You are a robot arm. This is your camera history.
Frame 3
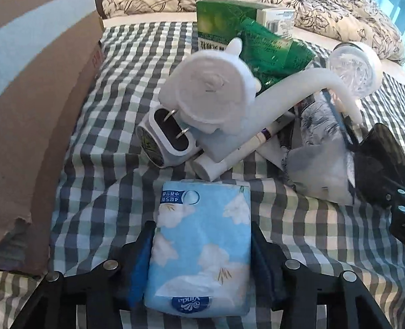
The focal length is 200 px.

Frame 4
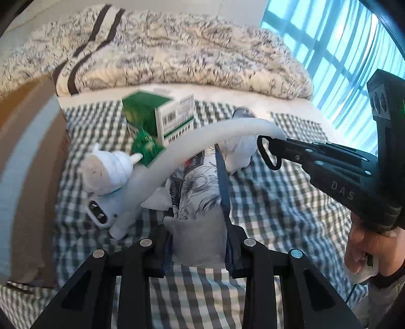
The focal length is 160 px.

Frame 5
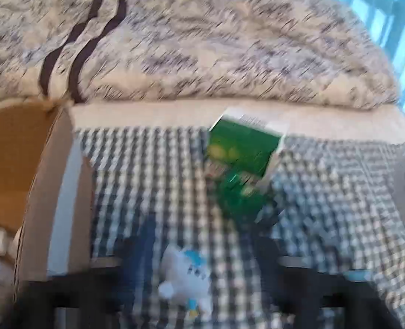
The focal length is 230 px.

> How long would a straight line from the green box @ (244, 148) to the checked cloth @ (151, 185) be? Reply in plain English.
Somewhere around 5.5 inches.
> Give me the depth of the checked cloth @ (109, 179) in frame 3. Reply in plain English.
The camera is 5.5 inches from the checked cloth @ (109, 179) in frame 3.
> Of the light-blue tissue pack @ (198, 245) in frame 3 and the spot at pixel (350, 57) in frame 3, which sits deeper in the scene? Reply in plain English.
It would be the spot at pixel (350, 57) in frame 3.
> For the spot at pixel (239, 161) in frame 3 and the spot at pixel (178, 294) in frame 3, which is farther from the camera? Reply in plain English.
The spot at pixel (239, 161) in frame 3 is further.
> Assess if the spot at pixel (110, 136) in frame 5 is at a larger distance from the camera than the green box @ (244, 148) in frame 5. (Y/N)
Y
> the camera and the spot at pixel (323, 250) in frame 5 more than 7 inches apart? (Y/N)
Y
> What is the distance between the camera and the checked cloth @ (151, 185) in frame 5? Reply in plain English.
Maybe 12.4 inches.
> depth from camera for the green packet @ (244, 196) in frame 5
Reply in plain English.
I'd say 10.0 inches.
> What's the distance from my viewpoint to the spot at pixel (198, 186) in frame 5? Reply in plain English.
12.6 inches, roughly.
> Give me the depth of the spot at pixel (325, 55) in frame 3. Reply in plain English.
That's 10.7 inches.
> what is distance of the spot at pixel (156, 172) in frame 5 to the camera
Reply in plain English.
I'd say 13.0 inches.
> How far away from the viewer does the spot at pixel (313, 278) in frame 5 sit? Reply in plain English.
It's roughly 2.5 inches from the lens.
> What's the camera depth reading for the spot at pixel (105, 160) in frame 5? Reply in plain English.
Its depth is about 13.4 inches.
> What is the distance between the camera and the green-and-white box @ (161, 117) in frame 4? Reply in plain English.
The camera is 7.7 inches from the green-and-white box @ (161, 117) in frame 4.
